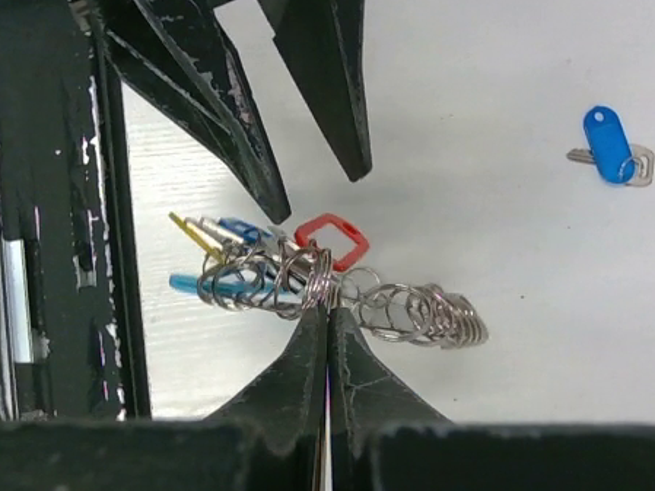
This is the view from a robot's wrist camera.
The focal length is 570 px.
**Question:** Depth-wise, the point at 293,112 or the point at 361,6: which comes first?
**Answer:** The point at 361,6

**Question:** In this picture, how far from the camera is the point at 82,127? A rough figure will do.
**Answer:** ~0.33 m

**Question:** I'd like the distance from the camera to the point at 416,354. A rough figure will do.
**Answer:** ~0.33 m

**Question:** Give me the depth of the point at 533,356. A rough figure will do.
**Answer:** ~0.33 m

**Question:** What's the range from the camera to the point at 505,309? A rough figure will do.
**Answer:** ~0.33 m

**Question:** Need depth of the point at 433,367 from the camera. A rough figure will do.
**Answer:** ~0.33 m

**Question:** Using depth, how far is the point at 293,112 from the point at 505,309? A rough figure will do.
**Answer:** ~0.17 m

